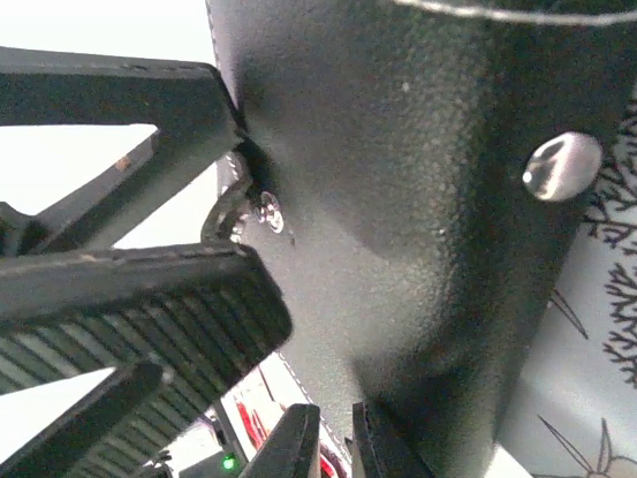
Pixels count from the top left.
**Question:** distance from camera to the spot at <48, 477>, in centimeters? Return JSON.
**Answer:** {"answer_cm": 6}

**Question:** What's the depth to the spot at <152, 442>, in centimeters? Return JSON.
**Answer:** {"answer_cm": 6}

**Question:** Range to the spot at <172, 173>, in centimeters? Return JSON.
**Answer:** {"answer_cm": 10}

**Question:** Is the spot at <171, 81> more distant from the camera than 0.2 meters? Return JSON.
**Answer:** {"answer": false}

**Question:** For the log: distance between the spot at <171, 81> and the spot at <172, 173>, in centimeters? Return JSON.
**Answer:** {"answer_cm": 2}

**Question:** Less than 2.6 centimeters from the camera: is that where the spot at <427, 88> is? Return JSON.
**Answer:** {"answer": false}

